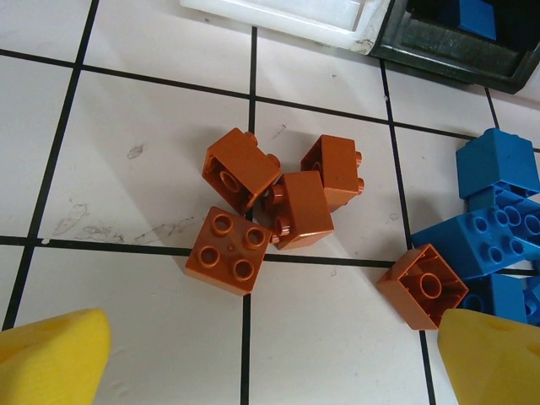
Side of the gripper the blue lego @ column 498, row 159 is on (as seen in the image): right
With the orange-brown lego @ column 237, row 169 as the reference, the blue lego @ column 498, row 159 lies to the right in the picture.
In this photo, the way the orange-brown brick @ column 332, row 156 must go, left or right, to reach the blue lego @ column 498, row 159 is right.
The vertical direction in the image that takes the gripper toward the orange-brown brick @ column 332, row 156 is up.
